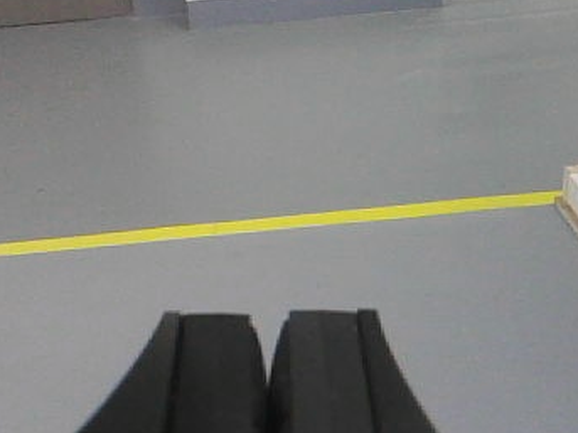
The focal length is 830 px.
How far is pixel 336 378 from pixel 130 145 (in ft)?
7.056

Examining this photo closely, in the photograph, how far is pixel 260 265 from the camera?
168.3 centimetres

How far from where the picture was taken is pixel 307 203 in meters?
1.884

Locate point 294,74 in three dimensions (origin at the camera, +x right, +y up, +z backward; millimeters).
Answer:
(15, 437, -2543)

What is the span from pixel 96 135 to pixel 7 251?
1.868 feet

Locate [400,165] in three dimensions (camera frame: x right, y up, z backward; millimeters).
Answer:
(266, 122, -2000)

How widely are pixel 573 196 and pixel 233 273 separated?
71.1 cm

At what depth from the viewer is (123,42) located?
292.3 centimetres

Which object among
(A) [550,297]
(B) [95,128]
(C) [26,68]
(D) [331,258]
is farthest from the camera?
(C) [26,68]

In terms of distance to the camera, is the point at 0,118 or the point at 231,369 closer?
the point at 231,369

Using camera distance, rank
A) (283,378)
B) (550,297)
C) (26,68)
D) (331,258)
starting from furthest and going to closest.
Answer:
(26,68)
(331,258)
(550,297)
(283,378)

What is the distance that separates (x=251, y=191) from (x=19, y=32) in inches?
64.22

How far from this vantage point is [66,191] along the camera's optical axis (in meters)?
2.021

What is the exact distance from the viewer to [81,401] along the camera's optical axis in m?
1.387

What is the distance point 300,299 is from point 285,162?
0.578 meters

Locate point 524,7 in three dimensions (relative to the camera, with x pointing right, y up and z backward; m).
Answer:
(0.825, 0.734, -2.906)

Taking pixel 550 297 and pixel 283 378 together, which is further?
pixel 550 297

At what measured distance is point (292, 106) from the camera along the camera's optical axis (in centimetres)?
234.4

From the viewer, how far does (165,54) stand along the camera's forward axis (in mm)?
2784

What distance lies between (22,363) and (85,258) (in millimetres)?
321

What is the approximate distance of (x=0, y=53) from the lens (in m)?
2.940

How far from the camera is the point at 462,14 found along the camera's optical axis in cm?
288.7

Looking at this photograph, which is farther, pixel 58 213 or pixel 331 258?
pixel 58 213
